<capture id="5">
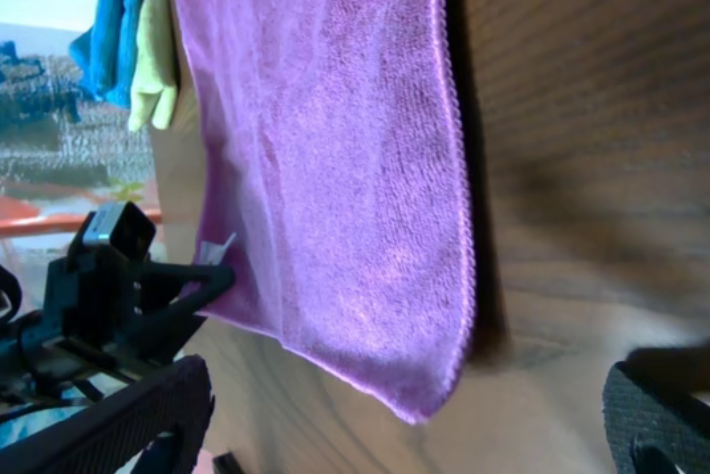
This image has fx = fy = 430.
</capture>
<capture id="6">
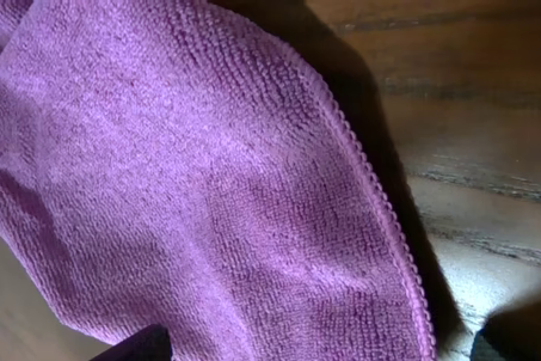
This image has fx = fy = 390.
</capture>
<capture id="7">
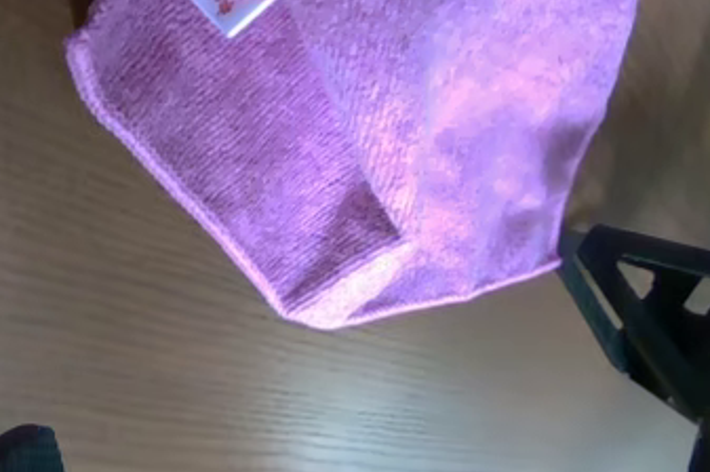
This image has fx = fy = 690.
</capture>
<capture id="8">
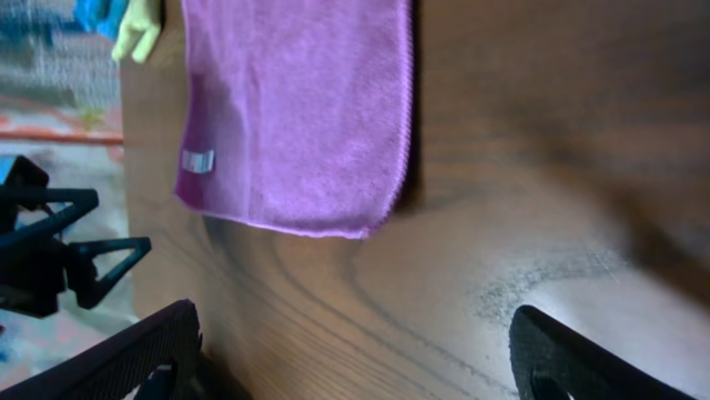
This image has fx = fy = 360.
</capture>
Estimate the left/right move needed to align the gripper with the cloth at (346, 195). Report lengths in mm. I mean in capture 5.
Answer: left by 25
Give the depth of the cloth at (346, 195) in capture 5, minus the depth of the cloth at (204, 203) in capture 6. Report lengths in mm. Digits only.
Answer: 40
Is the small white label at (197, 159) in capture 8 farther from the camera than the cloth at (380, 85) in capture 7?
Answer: Yes
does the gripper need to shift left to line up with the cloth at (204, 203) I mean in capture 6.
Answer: Yes
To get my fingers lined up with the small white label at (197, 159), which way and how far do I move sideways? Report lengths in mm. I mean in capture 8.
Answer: left by 156
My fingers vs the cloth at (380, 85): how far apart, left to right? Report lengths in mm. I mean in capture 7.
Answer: right by 5
